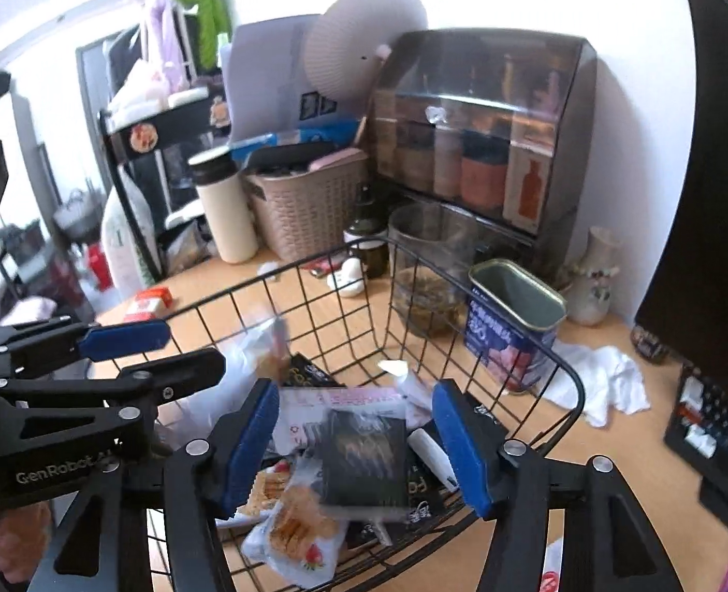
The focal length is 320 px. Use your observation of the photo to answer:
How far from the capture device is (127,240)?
42.8 cm

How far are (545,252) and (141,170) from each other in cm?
124.9

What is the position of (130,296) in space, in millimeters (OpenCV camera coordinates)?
(-424, -1, 470)

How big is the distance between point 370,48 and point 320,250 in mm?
292

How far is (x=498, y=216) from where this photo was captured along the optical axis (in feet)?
0.94

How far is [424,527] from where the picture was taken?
155mm

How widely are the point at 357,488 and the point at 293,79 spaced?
0.43 metres

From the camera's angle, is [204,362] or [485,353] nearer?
[204,362]

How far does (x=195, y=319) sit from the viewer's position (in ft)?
1.26

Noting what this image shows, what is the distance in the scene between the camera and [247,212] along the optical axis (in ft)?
1.48

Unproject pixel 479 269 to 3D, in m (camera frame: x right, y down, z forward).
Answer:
(0.107, -0.025, 0.282)

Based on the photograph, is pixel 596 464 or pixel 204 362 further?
pixel 204 362

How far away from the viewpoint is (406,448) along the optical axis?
16.7cm

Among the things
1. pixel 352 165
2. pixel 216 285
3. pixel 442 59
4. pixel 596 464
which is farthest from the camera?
pixel 216 285

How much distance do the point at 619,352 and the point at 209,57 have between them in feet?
4.53

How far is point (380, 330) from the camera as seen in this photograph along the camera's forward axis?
34.8 cm

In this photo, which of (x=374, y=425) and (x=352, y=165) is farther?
(x=352, y=165)

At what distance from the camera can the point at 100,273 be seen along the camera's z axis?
1.69 metres

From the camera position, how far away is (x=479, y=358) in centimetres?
29.0

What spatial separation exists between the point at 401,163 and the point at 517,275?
7.43 inches

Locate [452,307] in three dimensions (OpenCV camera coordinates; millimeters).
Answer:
(87, 11, 307)

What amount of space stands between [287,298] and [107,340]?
0.905 ft

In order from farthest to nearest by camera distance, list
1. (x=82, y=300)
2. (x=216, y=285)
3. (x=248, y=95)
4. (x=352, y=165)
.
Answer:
1. (x=82, y=300)
2. (x=216, y=285)
3. (x=352, y=165)
4. (x=248, y=95)
